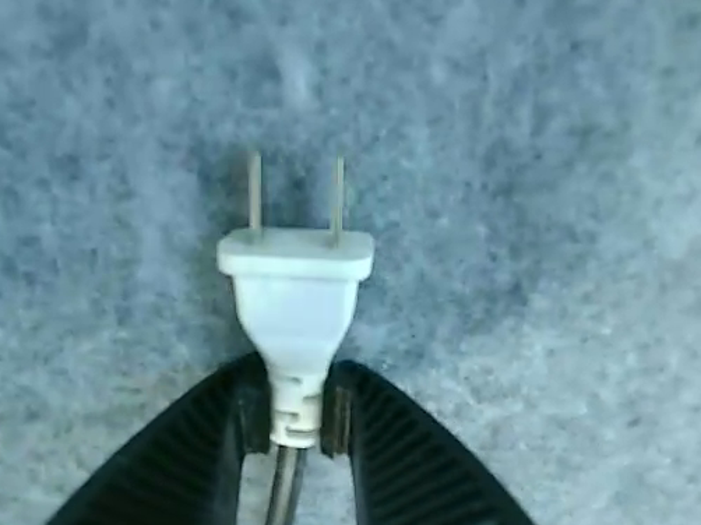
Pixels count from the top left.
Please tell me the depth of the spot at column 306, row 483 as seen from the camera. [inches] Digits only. 5.9
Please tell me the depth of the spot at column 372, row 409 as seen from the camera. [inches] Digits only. 4.2
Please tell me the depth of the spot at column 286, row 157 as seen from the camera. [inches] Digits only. 4.6
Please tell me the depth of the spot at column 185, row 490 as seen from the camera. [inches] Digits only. 3.6
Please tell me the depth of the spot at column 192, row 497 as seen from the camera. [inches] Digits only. 3.5
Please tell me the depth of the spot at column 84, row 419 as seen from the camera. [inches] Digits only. 5.4
